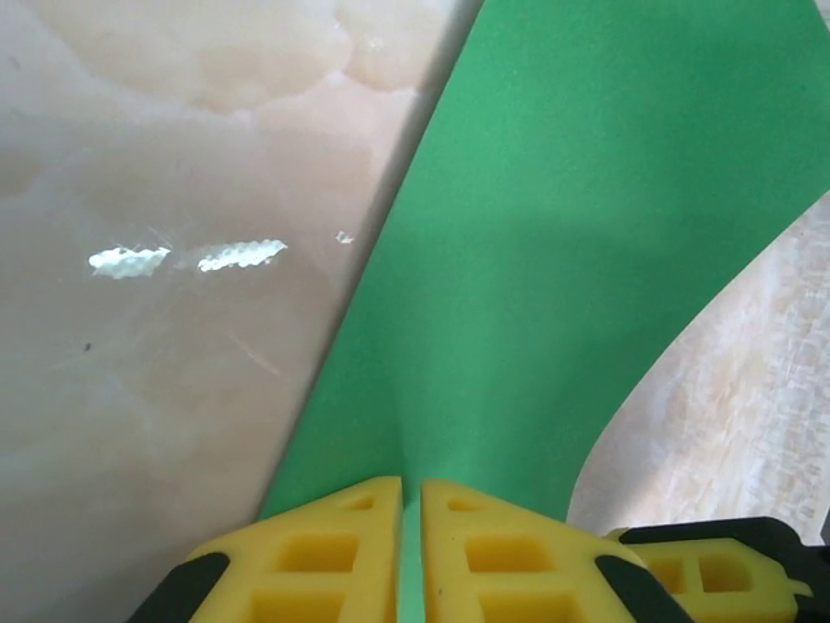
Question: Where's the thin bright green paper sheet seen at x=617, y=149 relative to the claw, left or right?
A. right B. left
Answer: A

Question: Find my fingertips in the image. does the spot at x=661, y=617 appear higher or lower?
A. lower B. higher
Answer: A

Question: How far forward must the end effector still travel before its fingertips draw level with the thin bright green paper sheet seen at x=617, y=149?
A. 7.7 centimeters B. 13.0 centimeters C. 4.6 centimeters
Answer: C

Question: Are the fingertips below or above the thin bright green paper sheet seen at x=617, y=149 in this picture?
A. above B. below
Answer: B

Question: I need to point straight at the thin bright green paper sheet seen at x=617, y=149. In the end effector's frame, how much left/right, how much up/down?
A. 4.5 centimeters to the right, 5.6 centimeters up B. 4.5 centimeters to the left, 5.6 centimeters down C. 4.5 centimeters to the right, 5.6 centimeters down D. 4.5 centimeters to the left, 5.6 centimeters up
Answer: A

